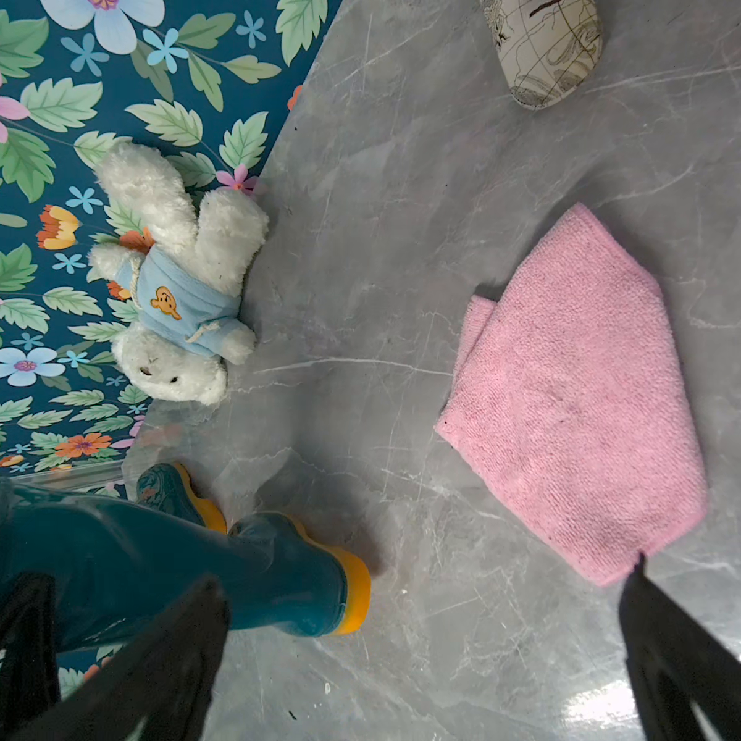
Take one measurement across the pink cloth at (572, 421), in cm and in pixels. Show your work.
Physical size ≈ 14.2 cm
Opposite edges: (494, 494), (670, 332)
Size in the image = √((670 − 494)² + (494 − 332)²) = 239 px
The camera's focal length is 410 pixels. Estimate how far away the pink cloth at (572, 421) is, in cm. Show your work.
Depth = focal length × physical size ÷ size in the image = 410 × 14.2 ÷ 239 = 24.4 cm
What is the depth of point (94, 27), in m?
0.344
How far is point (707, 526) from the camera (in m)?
0.227
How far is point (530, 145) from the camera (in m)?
0.288
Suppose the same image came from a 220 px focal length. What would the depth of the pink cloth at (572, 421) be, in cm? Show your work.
Depth = focal length × physical size ÷ size in the image = 220 × 14.2 ÷ 239 = 13.1 cm
